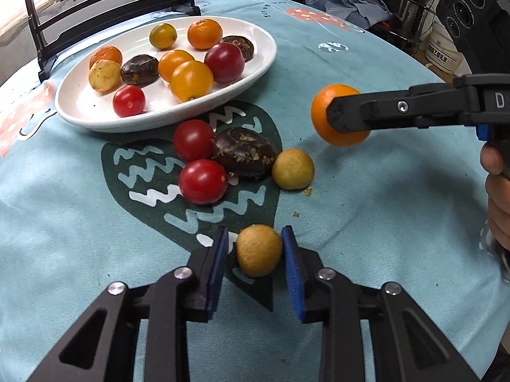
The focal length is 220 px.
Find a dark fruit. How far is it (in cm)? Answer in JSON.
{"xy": [245, 155], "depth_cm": 13.4}
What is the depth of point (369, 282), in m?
0.110
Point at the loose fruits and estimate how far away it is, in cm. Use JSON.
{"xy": [320, 116], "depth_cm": 12.2}
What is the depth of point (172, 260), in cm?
11.7
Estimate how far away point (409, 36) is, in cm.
74.0
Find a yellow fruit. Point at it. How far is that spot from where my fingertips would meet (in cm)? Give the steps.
Where the fingertips would meet: at (253, 232), depth ~ 13.1 cm
Yellow fruit: at (292, 168), depth ~ 13.4 cm
Forward = object depth - fingertip depth = 13.4 - 13.1 = 0.3 cm
Right of the fingertips ~ 2.4 cm
Down from the fingertips ~ -3.8 cm
Total distance = sqrt(forward**2 + right**2 + down**2) = sqrt(0.3**2 + 2.4**2 + (-3.8)**2) = 4.5 cm
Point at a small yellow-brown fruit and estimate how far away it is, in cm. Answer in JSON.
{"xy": [259, 250], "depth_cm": 10.4}
